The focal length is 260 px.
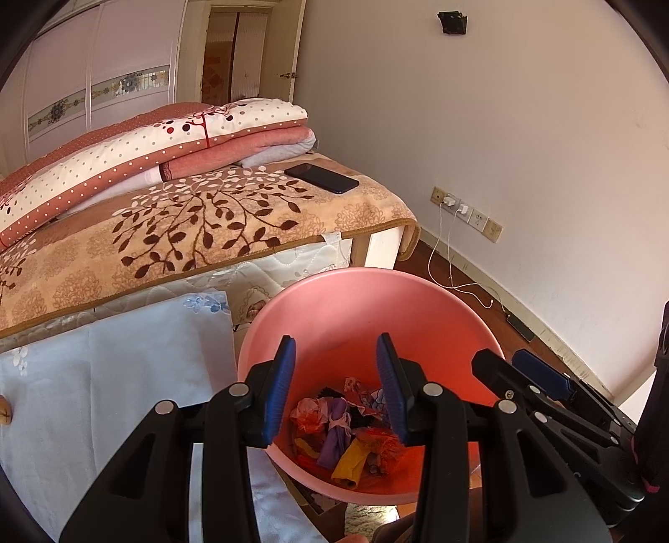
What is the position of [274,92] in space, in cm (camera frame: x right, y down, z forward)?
(-66.1, -199.8, 223.7)

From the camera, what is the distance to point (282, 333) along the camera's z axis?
0.23m

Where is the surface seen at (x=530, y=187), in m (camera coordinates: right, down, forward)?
(0.821, -0.372, 0.808)

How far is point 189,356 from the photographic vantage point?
0.19 m

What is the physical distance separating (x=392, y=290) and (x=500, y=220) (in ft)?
3.34

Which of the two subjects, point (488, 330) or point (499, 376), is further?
point (488, 330)

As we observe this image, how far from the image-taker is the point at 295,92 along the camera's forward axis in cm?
203.5

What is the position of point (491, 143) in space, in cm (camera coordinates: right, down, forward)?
(69.7, -59.1, 88.7)

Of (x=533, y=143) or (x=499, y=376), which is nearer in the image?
(x=499, y=376)

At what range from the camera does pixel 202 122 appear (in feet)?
1.34

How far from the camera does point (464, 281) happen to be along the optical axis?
3.742 ft

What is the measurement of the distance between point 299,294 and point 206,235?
0.20m

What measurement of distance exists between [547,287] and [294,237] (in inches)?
43.27

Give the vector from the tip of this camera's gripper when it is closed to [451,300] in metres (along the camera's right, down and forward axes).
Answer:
(0.119, -0.009, 0.114)

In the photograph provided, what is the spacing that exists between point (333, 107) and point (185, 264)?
1.90 metres

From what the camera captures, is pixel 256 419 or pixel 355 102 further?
pixel 355 102

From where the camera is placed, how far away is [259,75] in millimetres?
2517

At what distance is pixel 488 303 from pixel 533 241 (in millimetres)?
357

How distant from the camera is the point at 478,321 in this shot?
0.22m

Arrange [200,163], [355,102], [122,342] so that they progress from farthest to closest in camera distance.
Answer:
[355,102]
[200,163]
[122,342]

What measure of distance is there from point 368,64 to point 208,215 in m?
1.62

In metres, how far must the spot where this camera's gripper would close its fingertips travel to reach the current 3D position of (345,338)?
0.19

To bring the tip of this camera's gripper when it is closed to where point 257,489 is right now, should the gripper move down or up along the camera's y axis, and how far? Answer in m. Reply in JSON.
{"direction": "down", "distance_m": 0.107}

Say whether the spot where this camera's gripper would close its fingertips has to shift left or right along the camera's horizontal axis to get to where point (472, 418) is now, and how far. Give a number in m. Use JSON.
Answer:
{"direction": "right", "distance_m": 0.045}

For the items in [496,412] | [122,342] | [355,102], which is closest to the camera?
[496,412]

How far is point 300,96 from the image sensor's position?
2.00 m

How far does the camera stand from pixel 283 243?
38.8cm
